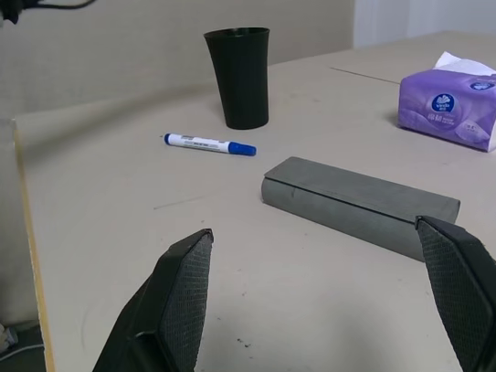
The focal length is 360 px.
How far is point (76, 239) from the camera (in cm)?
30.6
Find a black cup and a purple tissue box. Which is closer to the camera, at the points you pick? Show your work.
Black cup: pixel (238, 50), depth ≈ 44.2 cm
Purple tissue box: pixel (476, 111), depth ≈ 38.5 cm
Comparison: 38.5 < 44.2
Answer: purple tissue box
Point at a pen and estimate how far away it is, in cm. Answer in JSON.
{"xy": [179, 140], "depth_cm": 45.3}
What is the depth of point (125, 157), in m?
0.44
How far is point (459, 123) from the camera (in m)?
0.40
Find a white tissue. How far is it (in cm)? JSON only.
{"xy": [448, 62], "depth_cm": 45.6}
